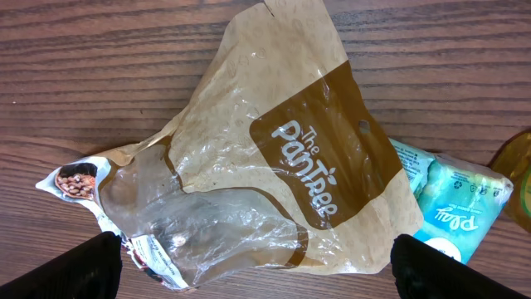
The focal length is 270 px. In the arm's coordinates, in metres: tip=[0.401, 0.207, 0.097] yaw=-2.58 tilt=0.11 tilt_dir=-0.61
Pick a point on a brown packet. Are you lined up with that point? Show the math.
Brown packet: at (264, 185)
Spot straight below the gripper: (267, 187)
Gap right in the image ≈ -0.001 m
Gap up in the image ≈ 0.000 m
Image right, in the arm's axes = (cos(yaw), sin(yaw)) = (cos(-2.58), sin(-2.58)) = (-0.846, -0.533)
Image up, in the arm's axes = (-sin(yaw), cos(yaw)) = (0.533, -0.846)
Move = gap right × image right + gap up × image up = -0.001 × (-0.846, -0.533) + 0.000 × (0.533, -0.846) = (0.001, 0.001) m
New position = tip + move = (0.401, 0.207) + (0.001, 0.001) = (0.402, 0.208) m
Distance to move = √(0.001² + 0.001²) = 0.001 m
Lined up (within 0.02 m)? 0.001 < 0.02, so yes
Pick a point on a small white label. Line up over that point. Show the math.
Small white label: at (150, 252)
Spot straight below the gripper: (267, 187)
Gap right in the image ≈ -0.082 m
Gap up in the image ≈ -0.067 m
Image right, in the arm's axes = (cos(yaw), sin(yaw)) = (cos(-2.58), sin(-2.58)) = (-0.846, -0.533)
Image up, in the arm's axes = (-sin(yaw), cos(yaw)) = (0.533, -0.846)
Move = gap right × image right + gap up × image up = -0.082 × (-0.846, -0.533) + (-0.067) × (0.533, -0.846) = (0.034, 0.100) m
New position = tip + move = (0.401, 0.207) + (0.034, 0.100) = (0.435, 0.307) m
Distance to move = √(0.034² + 0.100²) = 0.106 m
Lined up to begin with (within 0.02 m)? 0.106 ≥ 0.02, so no
